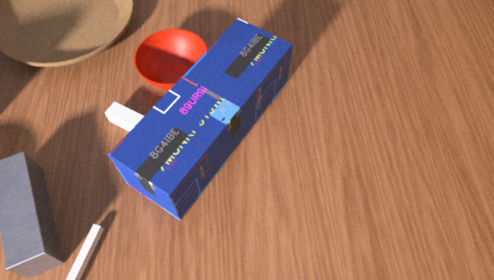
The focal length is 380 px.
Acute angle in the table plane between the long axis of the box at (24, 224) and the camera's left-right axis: 65°
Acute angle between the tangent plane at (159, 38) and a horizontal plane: 71°
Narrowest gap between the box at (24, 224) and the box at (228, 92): 9 cm
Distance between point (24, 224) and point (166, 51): 30 cm
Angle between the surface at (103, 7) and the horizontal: 0°
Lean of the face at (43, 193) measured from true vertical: 0°
